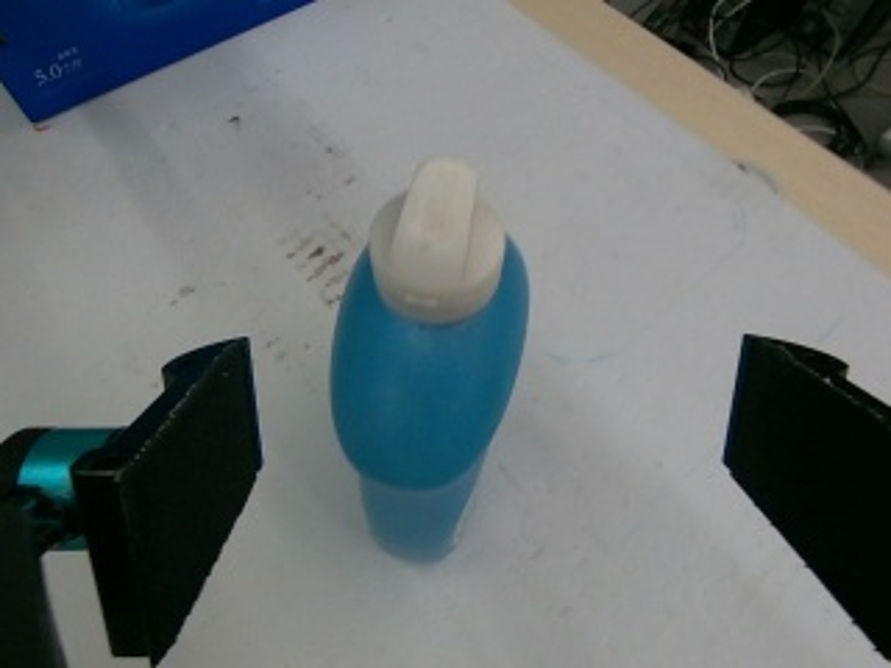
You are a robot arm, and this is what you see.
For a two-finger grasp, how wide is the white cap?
Around 3.2 cm across.

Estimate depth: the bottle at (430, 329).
14.9 cm or so.

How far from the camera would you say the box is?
41.2 cm or so.

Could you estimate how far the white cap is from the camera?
13.5 cm from the camera.

